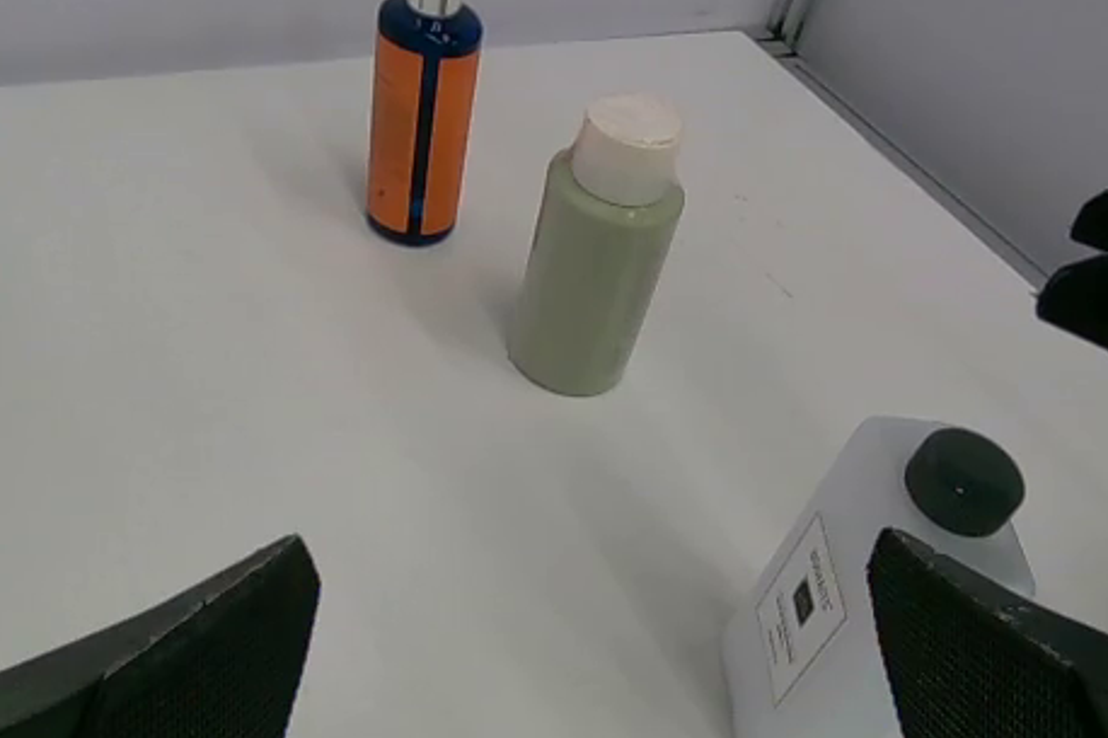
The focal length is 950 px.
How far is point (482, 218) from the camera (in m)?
0.621
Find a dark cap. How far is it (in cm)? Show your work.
Pixel: (961, 475)
Endpoints: (922, 441), (1005, 523)
Size in the image = √((1005 - 922)² + (523 - 441)²) = 117 px
True size ≈ 3.6 cm
Depth = focal length · true size / size in the image = 950 · 3.6 / 117 = 29.2 cm
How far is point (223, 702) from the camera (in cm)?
11.5
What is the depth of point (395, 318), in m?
0.542
